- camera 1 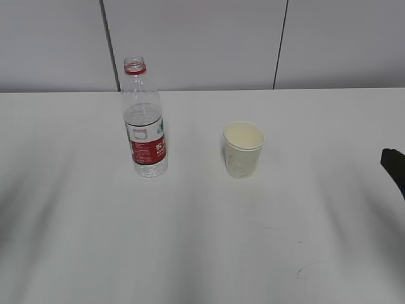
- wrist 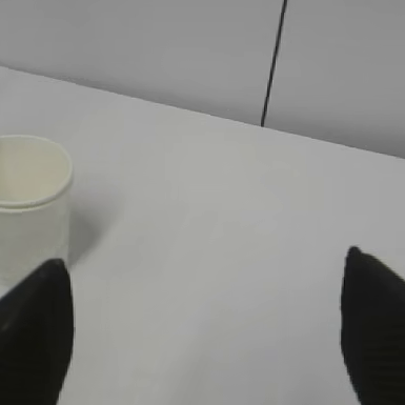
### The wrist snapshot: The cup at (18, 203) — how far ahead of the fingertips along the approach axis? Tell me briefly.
Something like 16.6 cm.

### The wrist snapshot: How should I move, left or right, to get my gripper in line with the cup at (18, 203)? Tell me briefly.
Left, I think.

